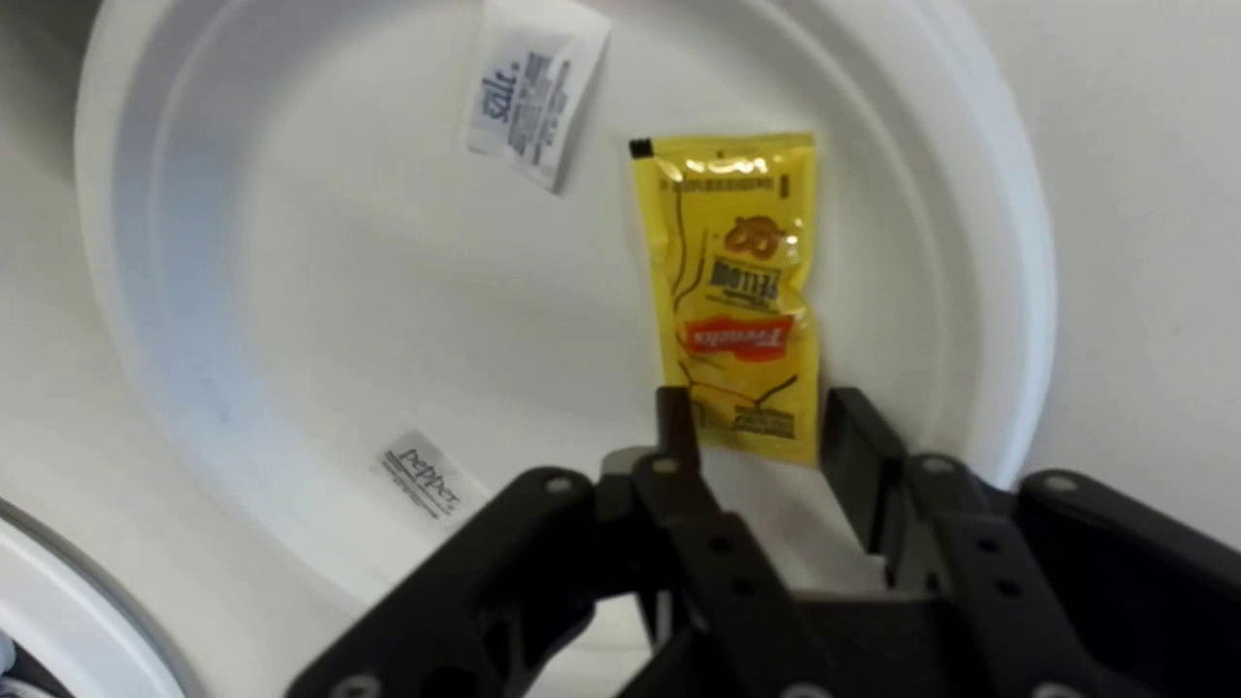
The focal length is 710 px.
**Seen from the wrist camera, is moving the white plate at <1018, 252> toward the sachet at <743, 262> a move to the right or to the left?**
left

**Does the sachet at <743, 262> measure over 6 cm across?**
No.

